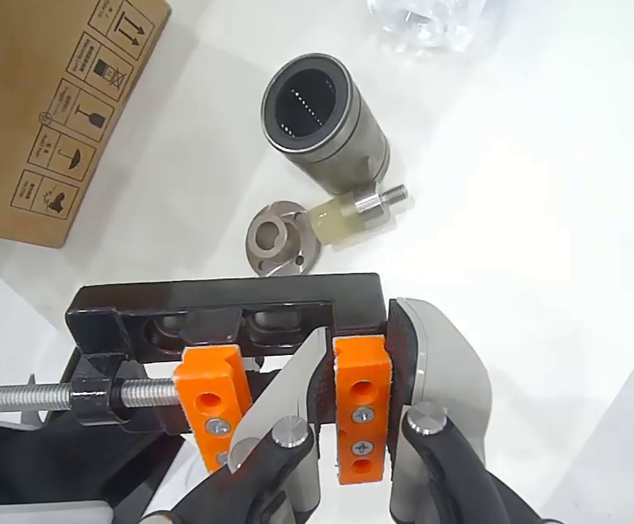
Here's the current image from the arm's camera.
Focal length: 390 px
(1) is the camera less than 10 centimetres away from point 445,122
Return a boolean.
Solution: false
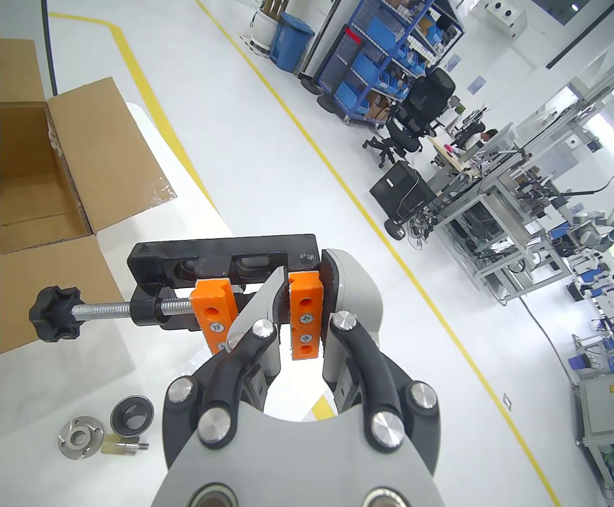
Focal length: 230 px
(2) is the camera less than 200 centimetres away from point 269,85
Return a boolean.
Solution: false
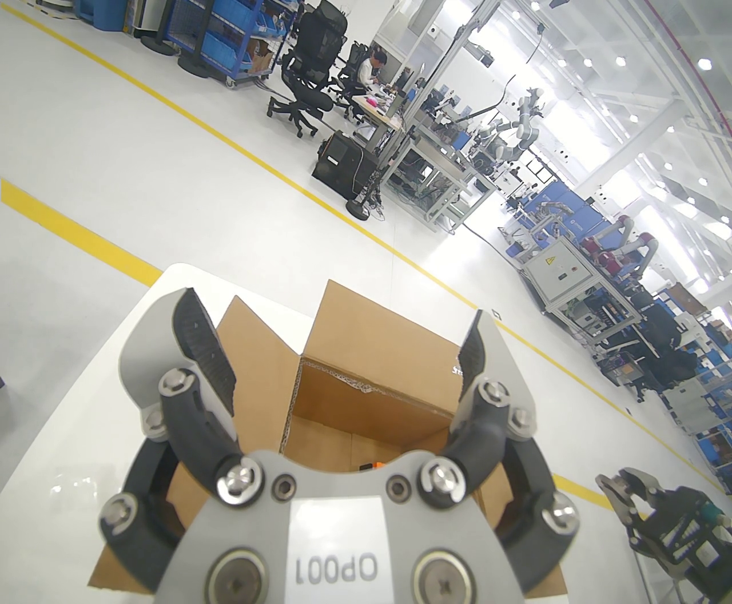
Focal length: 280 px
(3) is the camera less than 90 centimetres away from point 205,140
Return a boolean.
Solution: false
